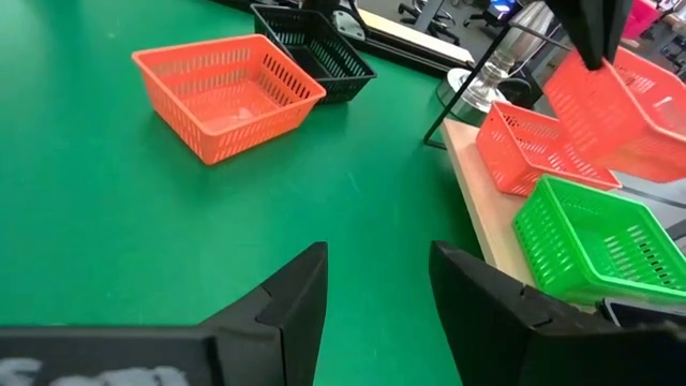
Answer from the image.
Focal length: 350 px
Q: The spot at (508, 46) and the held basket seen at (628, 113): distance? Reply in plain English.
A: Taking depth into account, the spot at (508, 46) and the held basket seen at (628, 113) are 0.293 meters apart.
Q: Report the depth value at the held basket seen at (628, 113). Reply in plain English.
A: Along the camera's viewing axis, the held basket seen at (628, 113) is 0.257 meters out.
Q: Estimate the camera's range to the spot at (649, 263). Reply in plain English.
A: Measured from the camera, the spot at (649, 263) is 0.349 meters away.
